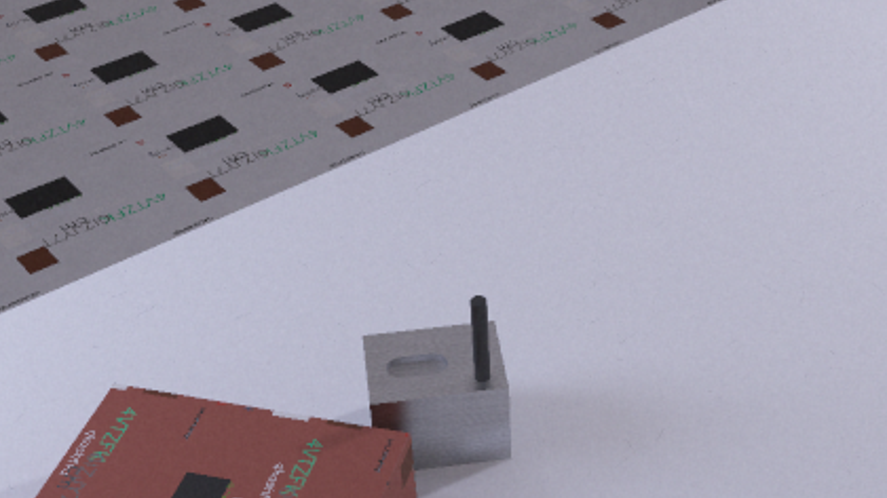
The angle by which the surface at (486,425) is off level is 90 deg.
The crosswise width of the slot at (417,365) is 0.022 m.
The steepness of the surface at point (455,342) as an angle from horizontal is 0 deg.
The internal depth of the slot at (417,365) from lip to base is 0.006 m.
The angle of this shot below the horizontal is 37 deg.
